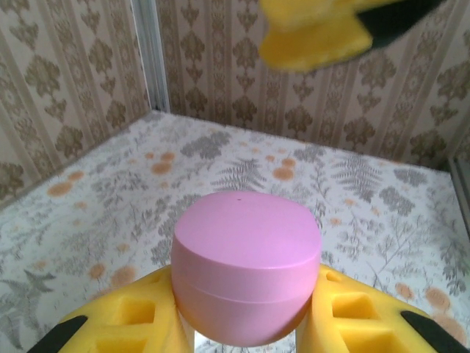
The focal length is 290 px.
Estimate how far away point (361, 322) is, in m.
0.058
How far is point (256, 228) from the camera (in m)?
0.071
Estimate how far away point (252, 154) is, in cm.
60.6
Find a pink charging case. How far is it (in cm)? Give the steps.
Pixel: (247, 248)
Opposite edges: (171, 258), (315, 279)
Apparent size = √((315 - 171)² + (279 - 258)²) = 146 px
Real size ≈ 3.5 cm
Distance from the camera = focal length · real size / apparent size = 290 · 3.5 / 146 = 7.0 cm
